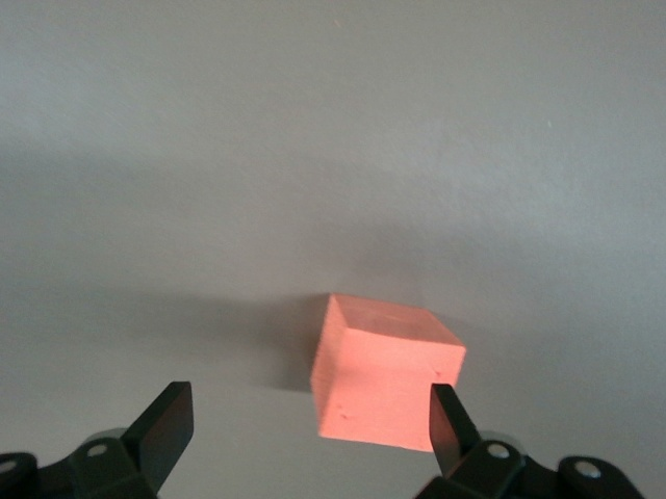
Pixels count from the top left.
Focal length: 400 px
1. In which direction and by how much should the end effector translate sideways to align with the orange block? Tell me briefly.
Estimate: 3.2 cm to the right.
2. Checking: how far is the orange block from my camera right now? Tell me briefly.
It's about 19.1 cm away.
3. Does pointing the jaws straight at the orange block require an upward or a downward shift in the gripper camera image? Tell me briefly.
Up, in the image.
